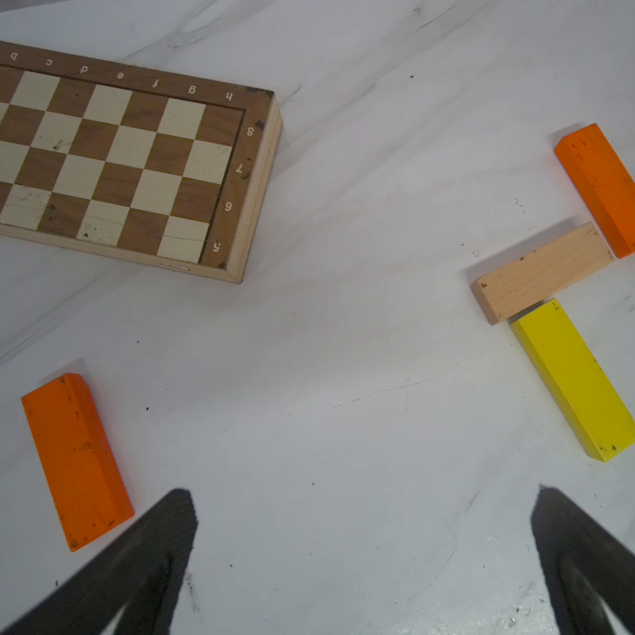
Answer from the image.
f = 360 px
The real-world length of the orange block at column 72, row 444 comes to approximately 0.087m.
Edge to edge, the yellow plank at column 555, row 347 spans 0.032m.
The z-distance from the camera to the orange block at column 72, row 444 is 0.204m.
